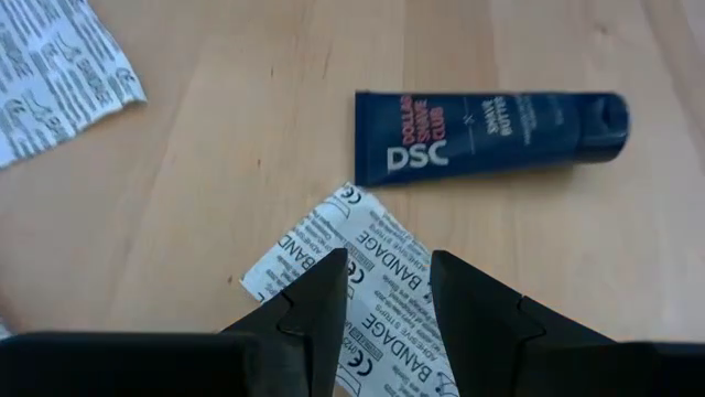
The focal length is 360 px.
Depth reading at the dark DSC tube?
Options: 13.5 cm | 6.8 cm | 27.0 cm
13.5 cm
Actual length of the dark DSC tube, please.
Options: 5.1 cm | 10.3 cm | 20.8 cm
10.3 cm
